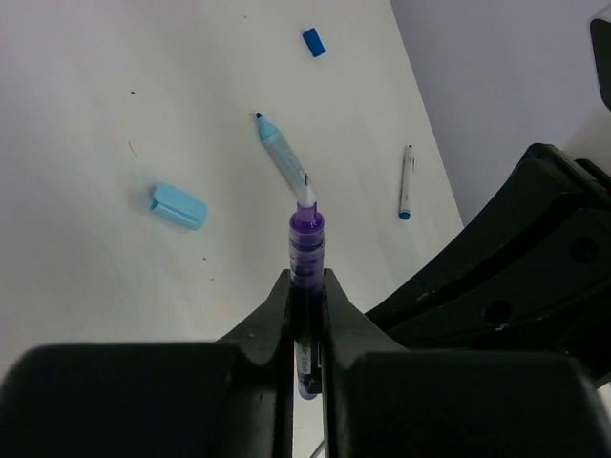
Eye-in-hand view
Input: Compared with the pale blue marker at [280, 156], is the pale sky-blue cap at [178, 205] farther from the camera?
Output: nope
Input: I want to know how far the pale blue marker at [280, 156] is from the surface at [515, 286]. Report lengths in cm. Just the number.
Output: 28.3
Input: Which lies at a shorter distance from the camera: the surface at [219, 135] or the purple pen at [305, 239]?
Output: purple pen at [305, 239]
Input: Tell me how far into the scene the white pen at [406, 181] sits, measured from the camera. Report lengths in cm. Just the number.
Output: 57.2
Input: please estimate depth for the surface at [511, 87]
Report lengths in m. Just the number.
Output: 0.669
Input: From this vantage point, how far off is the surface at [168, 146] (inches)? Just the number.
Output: 11.6
